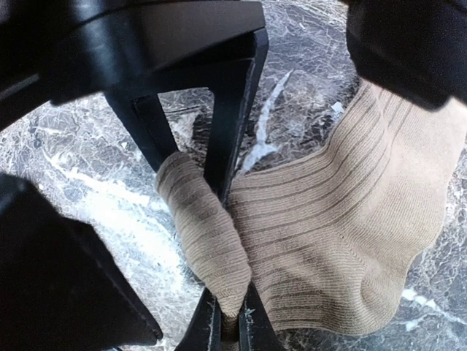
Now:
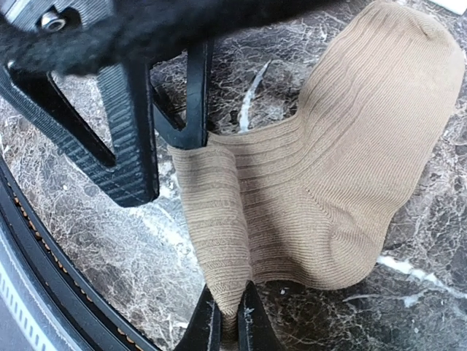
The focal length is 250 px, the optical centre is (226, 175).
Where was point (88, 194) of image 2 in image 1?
[68, 197]
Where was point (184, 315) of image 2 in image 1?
hidden
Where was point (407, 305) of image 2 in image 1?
[408, 329]
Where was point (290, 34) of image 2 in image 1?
[315, 45]
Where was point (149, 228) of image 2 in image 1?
[143, 246]
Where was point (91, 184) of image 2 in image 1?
[73, 187]
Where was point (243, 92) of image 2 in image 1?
[261, 101]
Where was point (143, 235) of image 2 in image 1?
[135, 252]
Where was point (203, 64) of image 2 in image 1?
moved
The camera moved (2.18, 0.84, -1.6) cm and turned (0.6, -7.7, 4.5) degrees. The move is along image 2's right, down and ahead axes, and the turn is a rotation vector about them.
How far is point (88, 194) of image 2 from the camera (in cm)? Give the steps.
Match in image 1: (68, 197)
Lens distortion: too large to triangulate
Depth by eye ≈ 15.6 cm
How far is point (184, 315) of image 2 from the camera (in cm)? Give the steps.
Match in image 1: hidden, so can't triangulate
Depth by eye ≈ 12.3 cm
